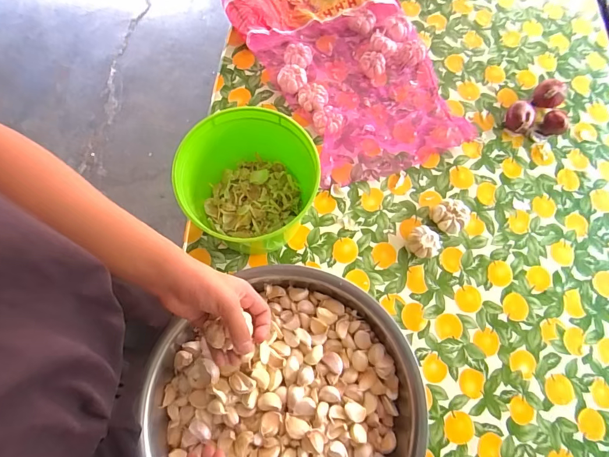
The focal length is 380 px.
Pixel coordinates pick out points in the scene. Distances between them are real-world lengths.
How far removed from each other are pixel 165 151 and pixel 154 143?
0.181ft

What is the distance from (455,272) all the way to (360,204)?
0.211 metres

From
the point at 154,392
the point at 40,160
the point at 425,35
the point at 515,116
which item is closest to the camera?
the point at 40,160

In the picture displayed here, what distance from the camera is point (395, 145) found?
75.4 centimetres

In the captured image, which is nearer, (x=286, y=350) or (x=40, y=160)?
(x=40, y=160)

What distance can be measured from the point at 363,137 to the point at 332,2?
31.2cm

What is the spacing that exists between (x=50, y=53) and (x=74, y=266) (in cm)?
168.1

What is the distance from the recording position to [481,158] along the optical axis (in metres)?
0.756

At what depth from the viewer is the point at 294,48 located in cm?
77.2

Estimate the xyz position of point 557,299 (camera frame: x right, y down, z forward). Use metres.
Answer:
(0.453, 0.128, 0.681)

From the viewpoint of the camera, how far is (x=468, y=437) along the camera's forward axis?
1.978 feet

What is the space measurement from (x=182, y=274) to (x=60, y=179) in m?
0.153

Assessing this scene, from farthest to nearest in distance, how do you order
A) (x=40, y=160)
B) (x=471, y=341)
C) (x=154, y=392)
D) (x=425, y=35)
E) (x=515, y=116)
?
(x=425, y=35) → (x=515, y=116) → (x=471, y=341) → (x=154, y=392) → (x=40, y=160)

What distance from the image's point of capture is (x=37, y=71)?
1.551m

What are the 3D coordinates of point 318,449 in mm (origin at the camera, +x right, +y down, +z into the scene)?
(18, 286, 492)

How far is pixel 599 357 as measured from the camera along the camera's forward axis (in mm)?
652

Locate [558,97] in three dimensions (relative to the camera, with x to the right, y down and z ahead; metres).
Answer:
(0.516, -0.267, 0.772)

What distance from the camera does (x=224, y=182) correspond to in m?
0.686

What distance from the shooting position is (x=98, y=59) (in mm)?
1567

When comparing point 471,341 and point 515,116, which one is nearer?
point 471,341

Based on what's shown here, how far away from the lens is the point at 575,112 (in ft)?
2.669

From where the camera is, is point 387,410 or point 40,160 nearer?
point 40,160

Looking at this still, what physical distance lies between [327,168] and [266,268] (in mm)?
250
